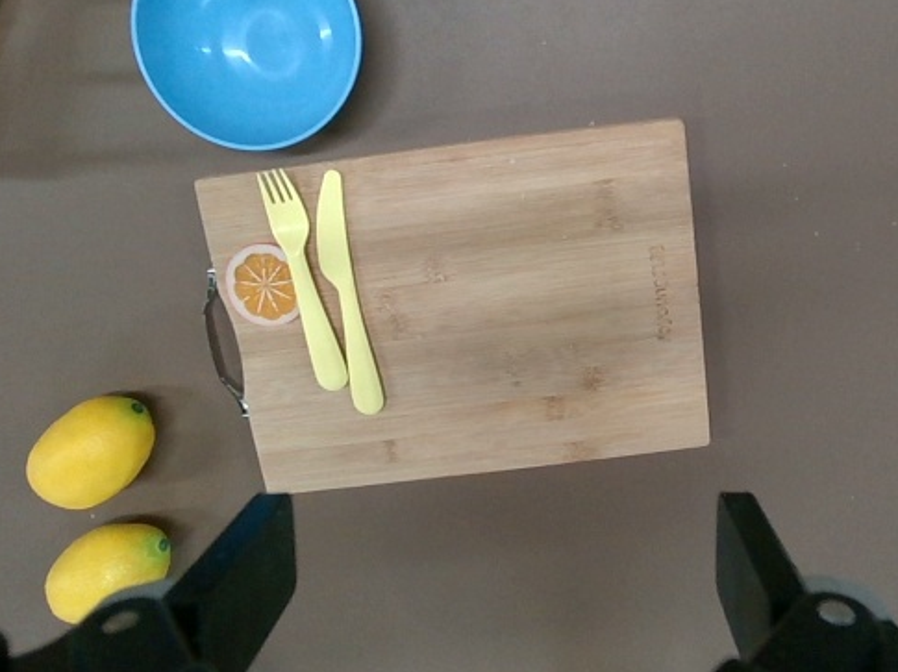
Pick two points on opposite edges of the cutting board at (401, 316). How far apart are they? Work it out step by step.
True span ≈ 32.2 cm
Edge pixels: (236, 336), (697, 281)
Span in pixels = √((697 − 236)² + (336 − 281)²) = 464 px
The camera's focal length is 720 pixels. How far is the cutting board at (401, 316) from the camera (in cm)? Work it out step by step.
Distance = focal length × true span / span in pixels = 720 × 32.2 / 464 = 50.0 cm
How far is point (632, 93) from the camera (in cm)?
47.7
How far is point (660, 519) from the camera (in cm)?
54.3
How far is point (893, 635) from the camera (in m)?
0.104
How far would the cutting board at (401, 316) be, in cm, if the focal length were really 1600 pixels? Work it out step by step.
Distance = focal length × true span / span in pixels = 1600 × 32.2 / 464 = 111.0 cm
